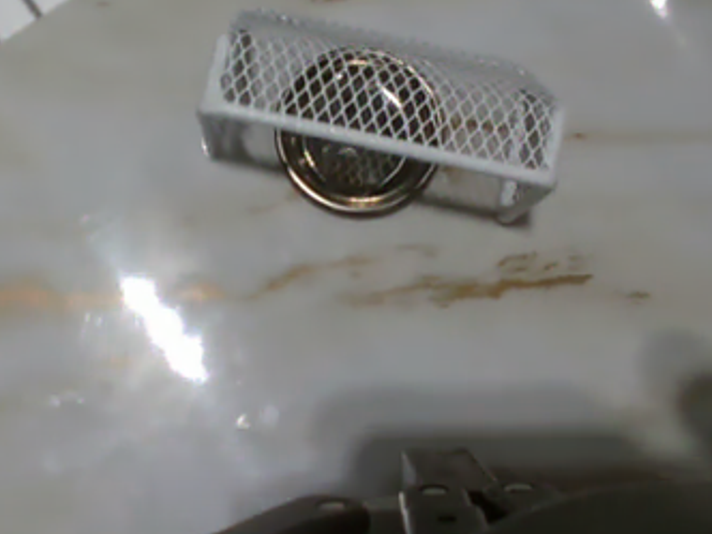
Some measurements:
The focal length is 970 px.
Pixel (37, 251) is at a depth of 34.0 centimetres.
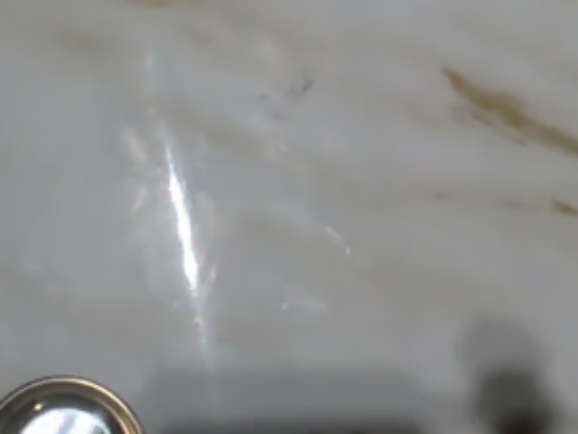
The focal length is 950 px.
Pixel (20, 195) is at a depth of 34.5 centimetres.
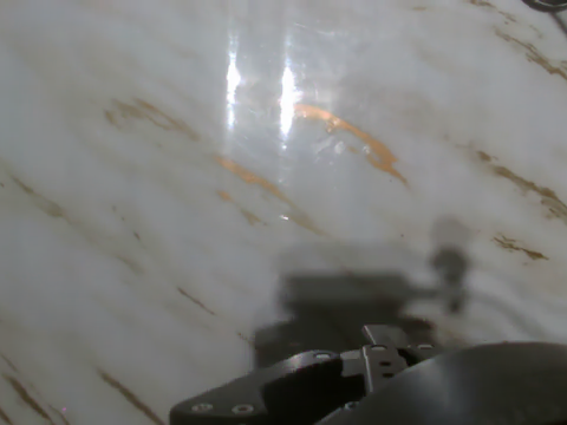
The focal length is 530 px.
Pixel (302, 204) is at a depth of 42.3 centimetres.
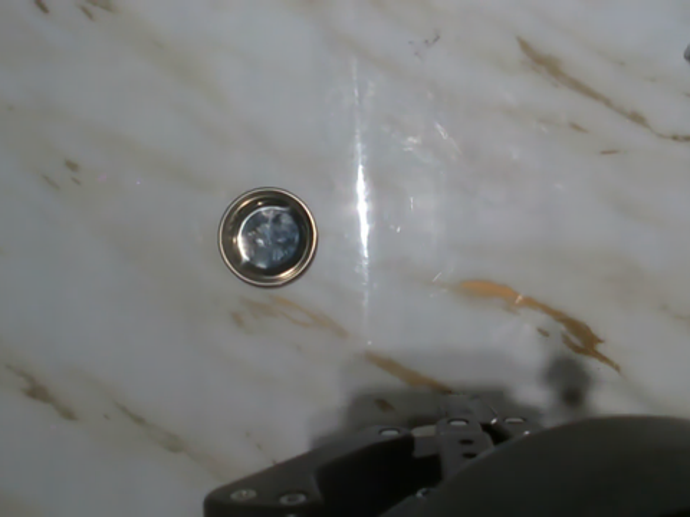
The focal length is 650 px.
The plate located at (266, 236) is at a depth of 41.1 centimetres.
